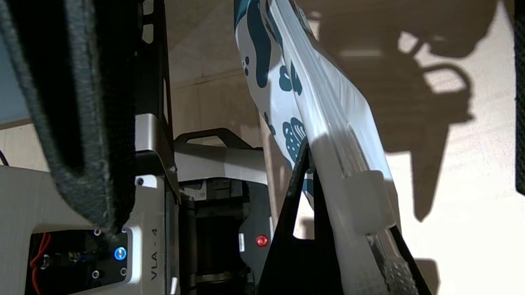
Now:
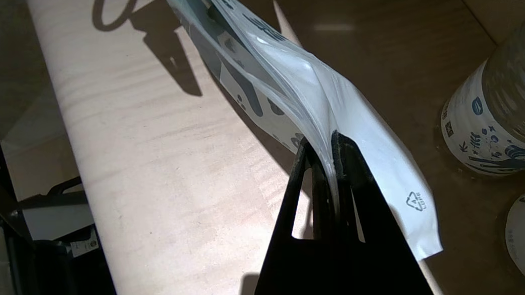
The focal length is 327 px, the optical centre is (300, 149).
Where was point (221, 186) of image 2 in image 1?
[414, 237]
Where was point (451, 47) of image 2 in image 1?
out of view
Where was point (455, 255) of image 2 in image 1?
out of view
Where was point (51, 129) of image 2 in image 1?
[182, 77]
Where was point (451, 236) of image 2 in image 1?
out of view
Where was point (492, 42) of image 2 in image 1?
out of view
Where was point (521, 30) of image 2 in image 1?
out of view
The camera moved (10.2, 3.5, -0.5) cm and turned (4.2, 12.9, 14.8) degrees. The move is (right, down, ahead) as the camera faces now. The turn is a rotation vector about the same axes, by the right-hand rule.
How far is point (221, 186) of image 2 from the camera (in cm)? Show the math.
Match in image 1: (414, 237)
Lens distortion: small
Corrected for the turn = (414, 237) rotated by (-4.2, -12.9, -14.8) degrees = (359, 235)
Disparity in x = 359 − 221 = 138 px
Pixels from centre = 359 − 300 = 59 px
Depth = (focal length × move right − pixels from centre × move ahead) ÷ disparity = (327 × 10.2 − 59 × (-0.5)) ÷ 138 = (3335.4 − (-29.5)) ÷ 138 = 3364.9 ÷ 138 = 24.4 cm
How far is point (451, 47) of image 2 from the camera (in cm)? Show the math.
Match in image 1: out of view, so can't triangulate
Depth ≈ 27.2 cm
